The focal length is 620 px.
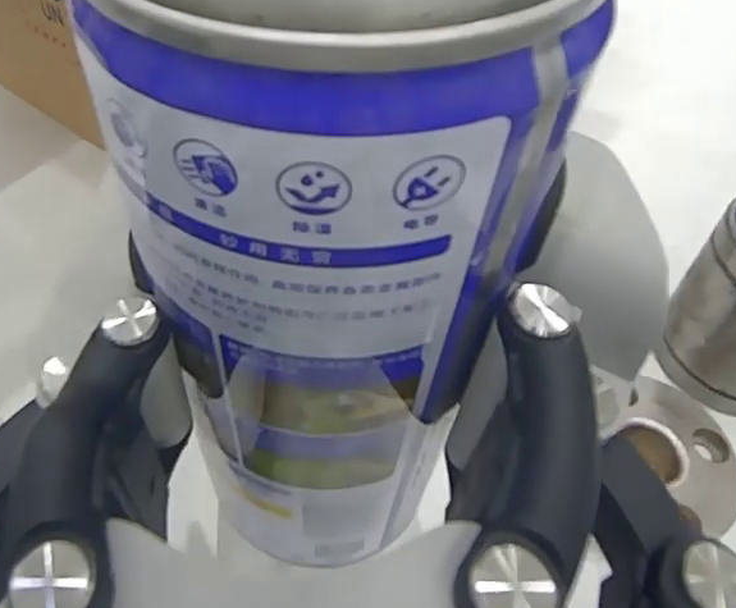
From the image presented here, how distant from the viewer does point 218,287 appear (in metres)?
0.08

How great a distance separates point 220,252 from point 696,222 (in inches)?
11.52

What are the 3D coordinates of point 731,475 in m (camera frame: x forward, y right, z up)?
(0.214, 0.116, -0.055)

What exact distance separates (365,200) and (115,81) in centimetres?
2.9

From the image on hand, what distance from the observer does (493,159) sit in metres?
0.06

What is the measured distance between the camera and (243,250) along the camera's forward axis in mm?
70

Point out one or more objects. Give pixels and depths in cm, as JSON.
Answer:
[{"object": "spray can", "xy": [333, 132], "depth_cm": 5.6}]

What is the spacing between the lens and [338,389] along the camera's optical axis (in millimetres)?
91

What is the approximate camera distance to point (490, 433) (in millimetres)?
92

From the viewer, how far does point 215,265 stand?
0.07 meters

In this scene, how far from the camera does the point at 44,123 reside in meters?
0.33

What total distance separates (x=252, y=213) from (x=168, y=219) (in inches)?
0.53

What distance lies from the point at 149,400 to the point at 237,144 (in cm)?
5.0

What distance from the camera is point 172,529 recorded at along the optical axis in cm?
21.4

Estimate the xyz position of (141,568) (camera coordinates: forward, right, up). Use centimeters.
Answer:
(6.6, -2.3, -2.7)

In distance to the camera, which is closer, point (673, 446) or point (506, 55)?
point (506, 55)

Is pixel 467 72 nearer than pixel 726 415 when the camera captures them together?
Yes

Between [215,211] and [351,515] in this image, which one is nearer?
[215,211]
